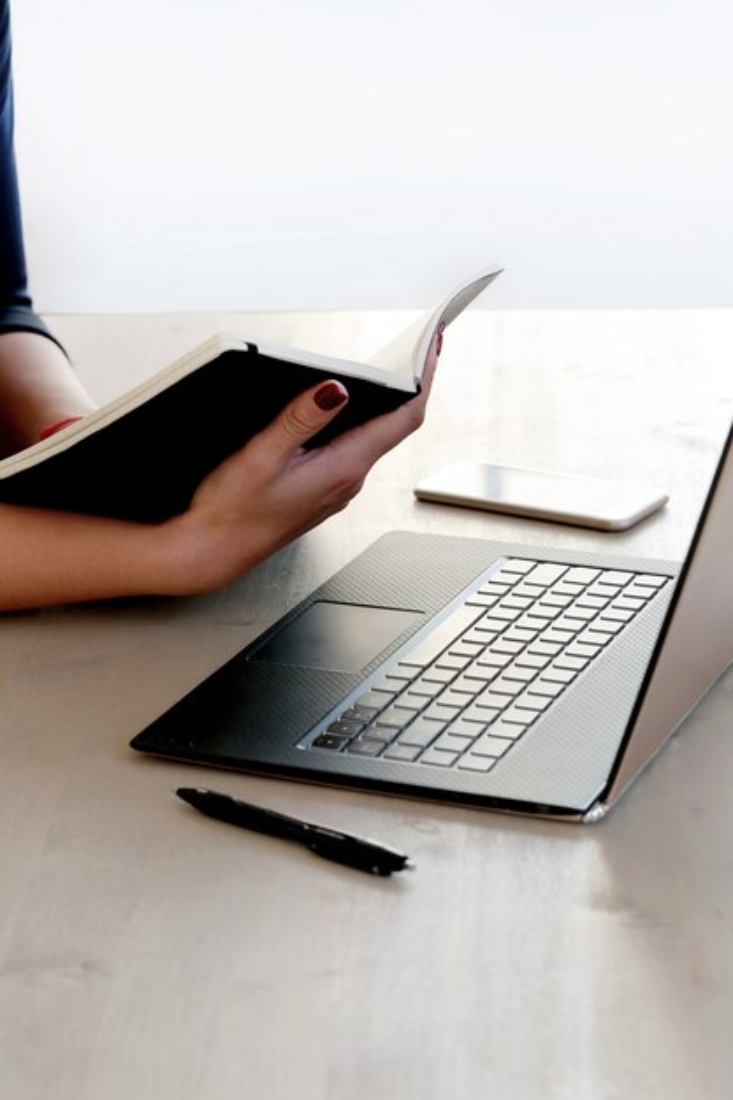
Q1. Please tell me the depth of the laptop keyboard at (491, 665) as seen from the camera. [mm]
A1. 1465 millimetres

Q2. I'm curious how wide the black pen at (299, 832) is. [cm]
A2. 1.1 centimetres

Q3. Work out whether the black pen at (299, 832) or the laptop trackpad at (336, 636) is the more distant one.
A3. the laptop trackpad

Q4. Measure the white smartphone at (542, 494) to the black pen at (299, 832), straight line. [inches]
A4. 18.3 inches

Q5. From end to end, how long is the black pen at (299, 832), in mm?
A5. 122 millimetres

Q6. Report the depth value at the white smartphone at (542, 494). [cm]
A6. 171.1 centimetres

